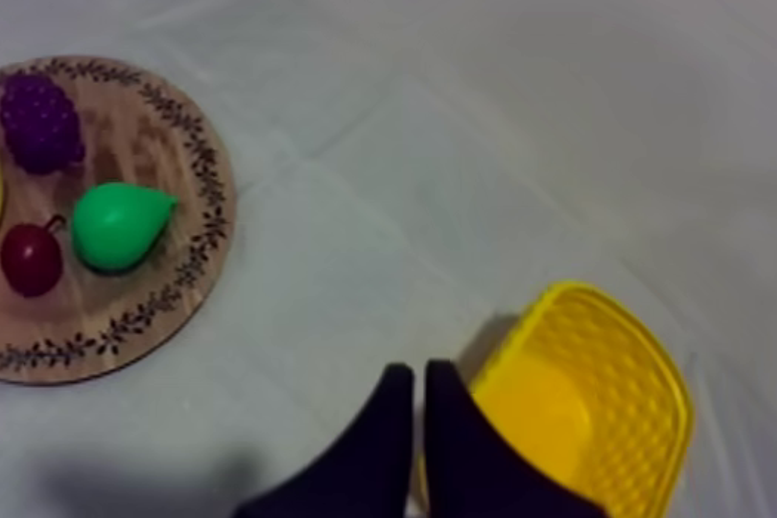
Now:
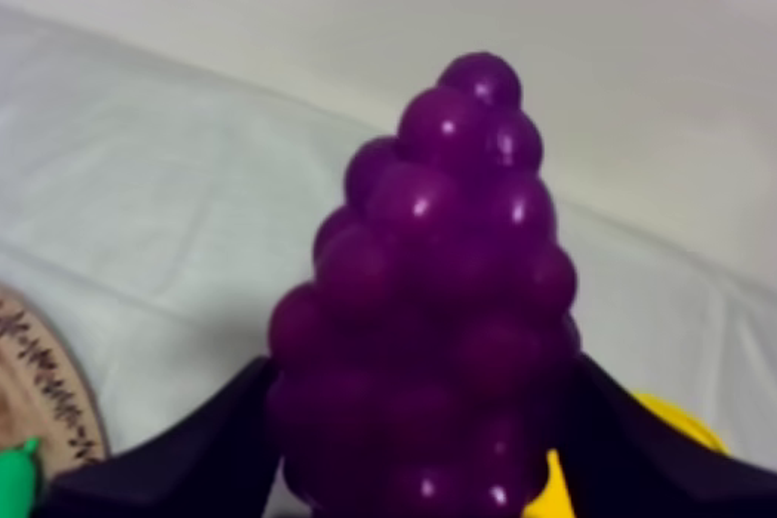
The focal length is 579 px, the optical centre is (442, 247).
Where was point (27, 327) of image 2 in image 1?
[200, 129]
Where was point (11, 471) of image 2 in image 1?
[156, 201]
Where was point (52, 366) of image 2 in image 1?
[211, 161]
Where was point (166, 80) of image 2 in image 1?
[350, 40]
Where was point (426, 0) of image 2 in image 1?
[558, 53]
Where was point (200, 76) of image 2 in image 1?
[374, 49]
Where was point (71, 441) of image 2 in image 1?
[206, 214]
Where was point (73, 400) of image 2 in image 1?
[220, 188]
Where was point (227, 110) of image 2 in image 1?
[388, 77]
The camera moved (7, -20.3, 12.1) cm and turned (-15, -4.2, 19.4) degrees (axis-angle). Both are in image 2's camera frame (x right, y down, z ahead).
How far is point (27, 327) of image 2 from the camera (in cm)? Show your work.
Same point in image 1: (200, 129)
Lens distortion: too large to triangulate
Estimated depth: about 31.9 cm
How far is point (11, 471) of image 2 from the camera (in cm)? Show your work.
Same point in image 1: (156, 201)
Lens distortion: too large to triangulate
Estimated depth: about 26.0 cm
